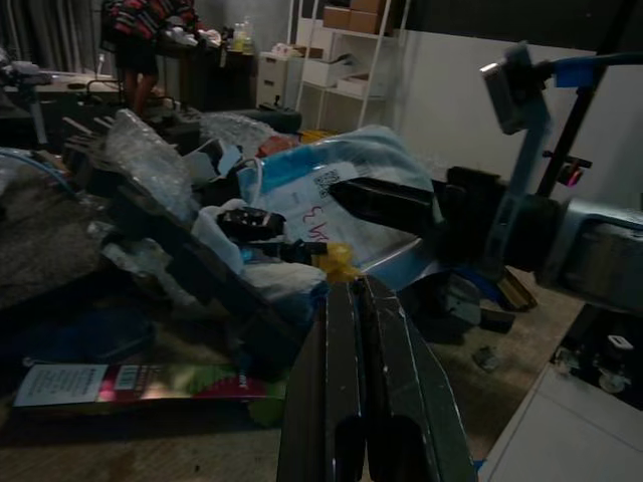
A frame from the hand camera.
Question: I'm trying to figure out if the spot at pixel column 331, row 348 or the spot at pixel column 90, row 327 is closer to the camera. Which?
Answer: spot at pixel column 331, row 348

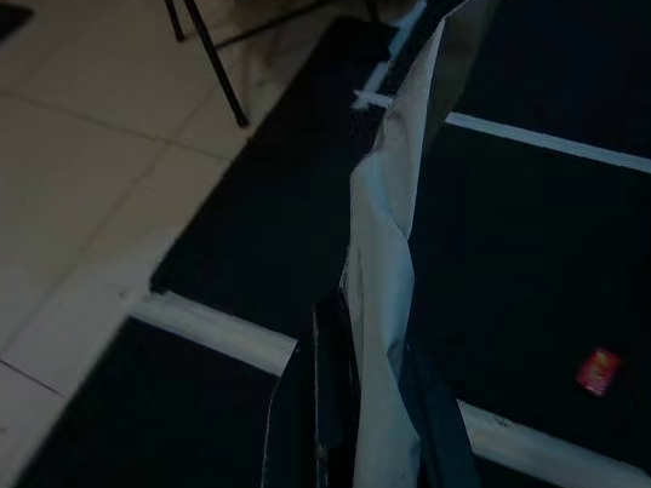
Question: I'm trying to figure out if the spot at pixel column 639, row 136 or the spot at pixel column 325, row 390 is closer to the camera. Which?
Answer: spot at pixel column 325, row 390

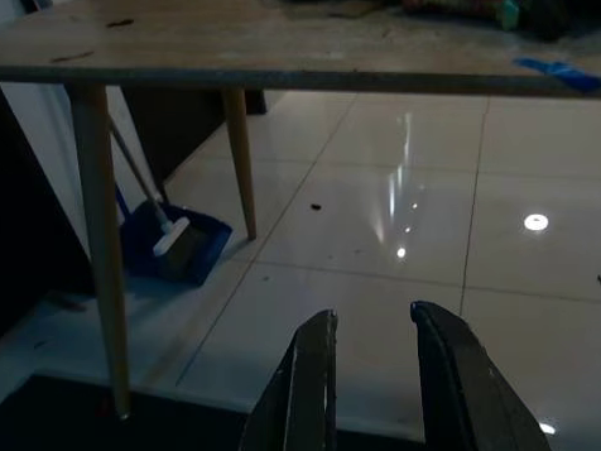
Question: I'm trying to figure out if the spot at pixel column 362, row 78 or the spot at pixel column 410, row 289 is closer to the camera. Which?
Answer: spot at pixel column 362, row 78

